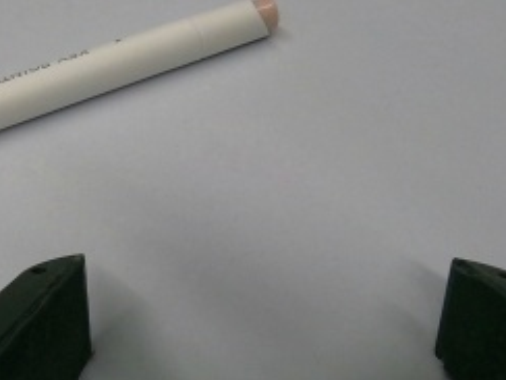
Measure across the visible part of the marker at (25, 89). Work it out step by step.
Real size ≈ 1.2 cm
Edge pixels: (20, 73), (35, 116)
Size in pixels = √((35 − 20)² + (116 − 73)²) = 46 px
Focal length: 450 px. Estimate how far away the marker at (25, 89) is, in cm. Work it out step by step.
Depth = focal length × real size / size in pixels = 450 × 1.2 / 46 = 11.7 cm
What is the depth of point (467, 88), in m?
0.14
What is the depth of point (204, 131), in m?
0.13
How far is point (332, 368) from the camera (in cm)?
10.0
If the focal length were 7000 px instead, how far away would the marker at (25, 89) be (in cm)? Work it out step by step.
Depth = focal length × real size / size in pixels = 7000 × 1.2 / 46 = 182.6 cm
